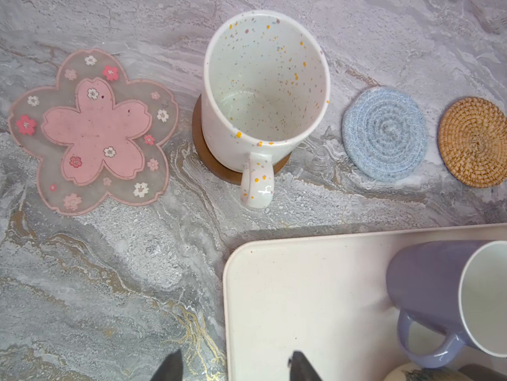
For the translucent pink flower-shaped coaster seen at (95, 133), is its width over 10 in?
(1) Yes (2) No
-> (2)
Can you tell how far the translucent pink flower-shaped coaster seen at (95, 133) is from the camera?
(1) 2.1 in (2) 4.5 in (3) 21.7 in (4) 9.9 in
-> (4)
